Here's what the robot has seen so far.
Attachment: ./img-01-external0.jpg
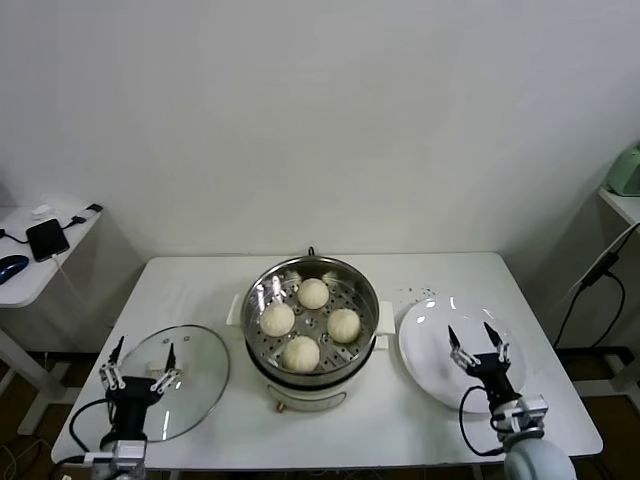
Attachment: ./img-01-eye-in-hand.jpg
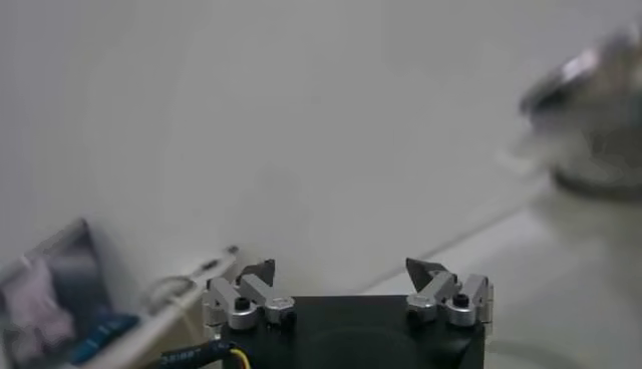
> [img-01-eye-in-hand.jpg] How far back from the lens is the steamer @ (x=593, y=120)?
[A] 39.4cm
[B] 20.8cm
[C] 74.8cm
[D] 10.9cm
[B] 20.8cm
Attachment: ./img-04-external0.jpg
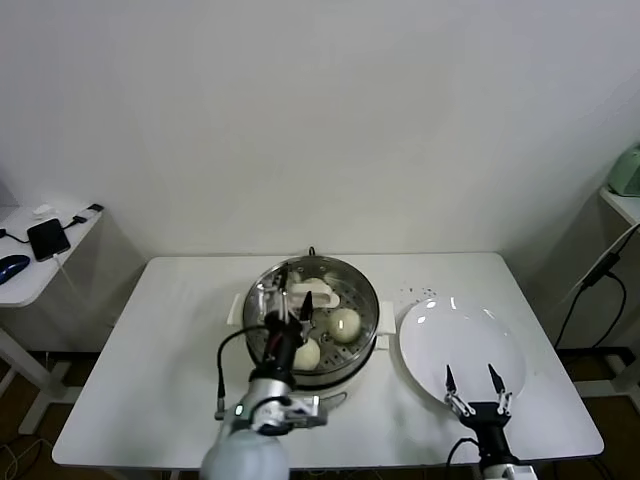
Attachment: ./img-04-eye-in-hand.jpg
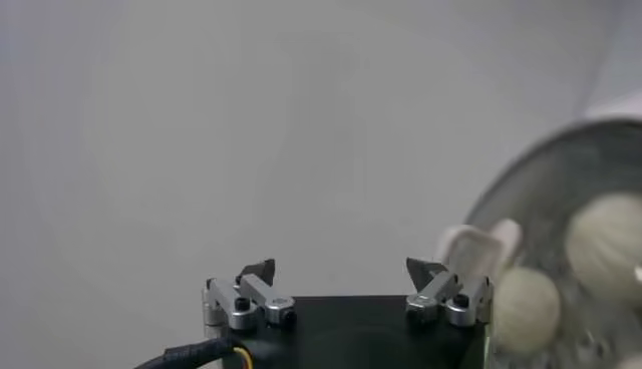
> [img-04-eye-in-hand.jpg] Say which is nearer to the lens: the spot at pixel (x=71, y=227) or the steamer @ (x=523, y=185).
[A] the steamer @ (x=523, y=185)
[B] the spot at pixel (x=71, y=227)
[A] the steamer @ (x=523, y=185)
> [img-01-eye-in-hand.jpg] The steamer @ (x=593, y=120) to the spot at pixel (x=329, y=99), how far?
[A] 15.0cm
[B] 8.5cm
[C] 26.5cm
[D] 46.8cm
[D] 46.8cm
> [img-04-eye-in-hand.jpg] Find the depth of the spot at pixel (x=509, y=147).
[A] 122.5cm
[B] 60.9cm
[B] 60.9cm
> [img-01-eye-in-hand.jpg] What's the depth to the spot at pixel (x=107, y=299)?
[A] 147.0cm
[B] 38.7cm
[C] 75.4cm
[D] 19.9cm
[C] 75.4cm
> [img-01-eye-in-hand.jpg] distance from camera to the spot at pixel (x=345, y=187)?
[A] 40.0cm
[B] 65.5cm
[B] 65.5cm
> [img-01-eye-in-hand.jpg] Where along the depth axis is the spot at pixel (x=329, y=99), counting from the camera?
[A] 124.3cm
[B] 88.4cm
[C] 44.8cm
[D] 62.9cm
[D] 62.9cm
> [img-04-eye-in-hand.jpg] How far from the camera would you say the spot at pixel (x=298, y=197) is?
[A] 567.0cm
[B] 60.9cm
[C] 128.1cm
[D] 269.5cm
[B] 60.9cm
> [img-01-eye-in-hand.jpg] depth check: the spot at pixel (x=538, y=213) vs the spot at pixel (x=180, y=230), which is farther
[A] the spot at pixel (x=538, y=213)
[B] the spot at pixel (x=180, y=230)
[B] the spot at pixel (x=180, y=230)
